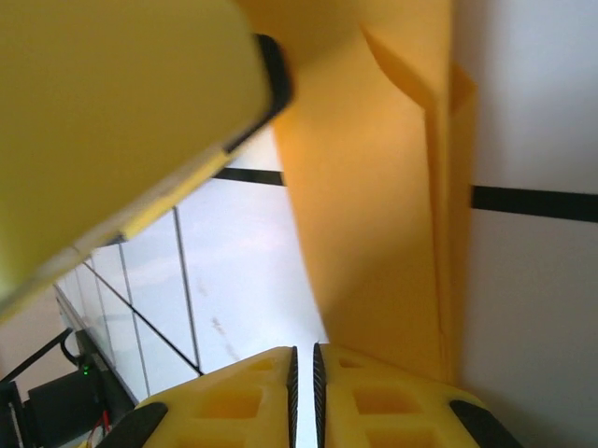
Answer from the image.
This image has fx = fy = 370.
What depth would a depth sensor at the camera report for the spot at pixel (145, 324) in centimetres? Number only.
23.8
Say how far the spot at pixel (83, 421) is from the paper at (374, 215). [centimetres] Number only.
41.1
If I'm looking through this camera, how far away is the paper at (374, 215) in centimetres? Number only.
7.5
What's the camera depth reading for the spot at pixel (475, 280) in centimetres? Number only.
6.6
